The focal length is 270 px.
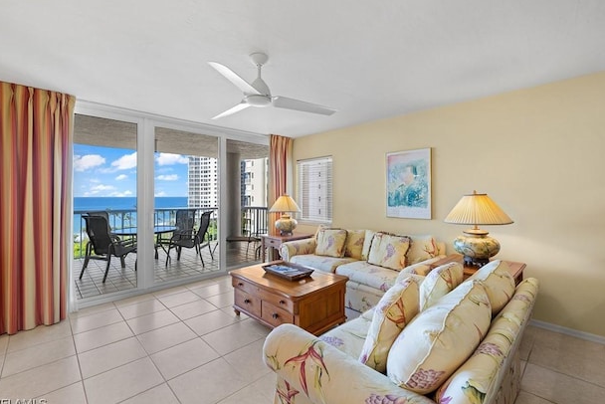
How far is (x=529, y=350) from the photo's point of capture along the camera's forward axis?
2327 mm

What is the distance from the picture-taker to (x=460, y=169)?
317cm

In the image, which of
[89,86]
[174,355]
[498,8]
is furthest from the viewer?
[89,86]

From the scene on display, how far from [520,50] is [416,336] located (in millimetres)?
2294

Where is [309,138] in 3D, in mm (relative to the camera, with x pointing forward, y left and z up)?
(4973, -132, 1163)

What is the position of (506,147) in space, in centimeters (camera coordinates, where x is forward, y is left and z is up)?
(286, -213, 56)

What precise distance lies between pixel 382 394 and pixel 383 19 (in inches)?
78.0

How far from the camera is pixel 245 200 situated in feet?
17.4

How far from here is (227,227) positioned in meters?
4.61

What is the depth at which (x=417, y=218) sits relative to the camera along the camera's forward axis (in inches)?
139

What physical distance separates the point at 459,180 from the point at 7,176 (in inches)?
185

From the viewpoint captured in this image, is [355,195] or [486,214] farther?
[355,195]

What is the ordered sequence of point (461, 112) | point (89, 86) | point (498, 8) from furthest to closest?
1. point (461, 112)
2. point (89, 86)
3. point (498, 8)

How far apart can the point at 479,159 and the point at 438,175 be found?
453mm

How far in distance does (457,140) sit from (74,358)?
4.29 m

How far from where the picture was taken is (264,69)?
7.58 feet

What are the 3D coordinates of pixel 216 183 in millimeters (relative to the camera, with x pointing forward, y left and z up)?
(4365, 1412, 298)

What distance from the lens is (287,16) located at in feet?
5.41

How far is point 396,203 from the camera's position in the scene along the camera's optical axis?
3.71 m

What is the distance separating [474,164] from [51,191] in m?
4.54

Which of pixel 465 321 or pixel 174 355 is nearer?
pixel 465 321

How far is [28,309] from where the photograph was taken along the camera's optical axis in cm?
255

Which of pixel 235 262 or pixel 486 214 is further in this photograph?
pixel 235 262
